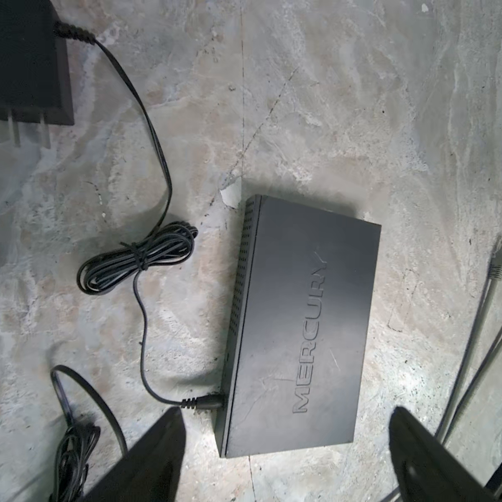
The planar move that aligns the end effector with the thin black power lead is 0.07 m to the left and 0.05 m up.
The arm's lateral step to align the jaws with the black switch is 0.01 m to the right.
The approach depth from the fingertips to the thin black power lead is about 0.12 m.
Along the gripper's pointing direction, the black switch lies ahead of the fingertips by 0.09 m.
